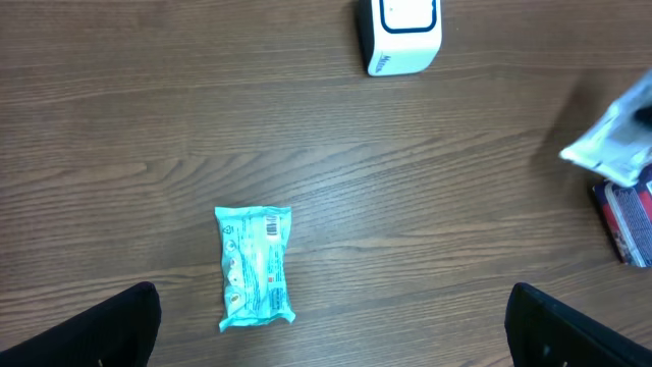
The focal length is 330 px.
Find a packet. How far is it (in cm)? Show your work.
Location: (255, 227)
Edges: (253, 207), (257, 325)
Size in pixels = √((257 - 253)² + (325 - 207)²) = 118 px
Physical size ≈ 12.8 cm
Depth = focal length · physical size / size in pixels = 330 · 12.8 / 118 = 35.8 cm
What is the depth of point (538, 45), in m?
0.511
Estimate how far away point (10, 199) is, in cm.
34.6
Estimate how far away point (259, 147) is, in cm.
40.3
